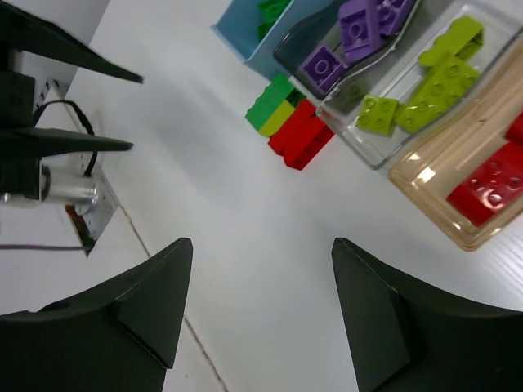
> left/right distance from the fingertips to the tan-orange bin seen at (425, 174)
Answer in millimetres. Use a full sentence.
Relative to the jaws, the side-to-side position of the tan-orange bin seen at (425, 174) is 147 mm to the right.
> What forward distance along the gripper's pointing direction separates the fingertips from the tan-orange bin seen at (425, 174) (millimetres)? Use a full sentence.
The forward offset of the tan-orange bin seen at (425, 174) from the gripper's fingertips along the gripper's pointing direction is 124 mm.
